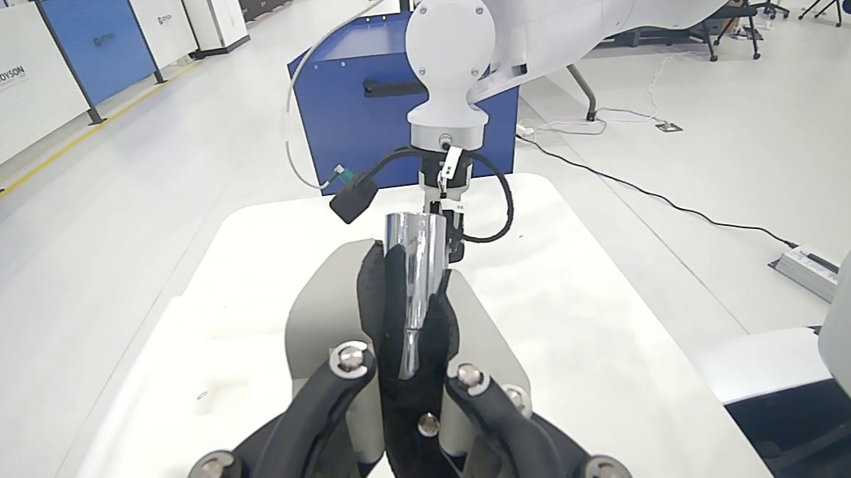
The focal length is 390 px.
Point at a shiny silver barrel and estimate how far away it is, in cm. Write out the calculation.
Location: (421, 234)
Edge pixels: (415, 213), (415, 371)
Apparent size = 371 - 213 = 158 px
Physical size: about 4.9 cm
Distance from the camera = focal length * physical size / apparent size = 390 * 4.9 / 158 = 12.1 cm
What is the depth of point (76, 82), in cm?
326.4
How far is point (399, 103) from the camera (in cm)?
68.9
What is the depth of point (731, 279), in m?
1.308
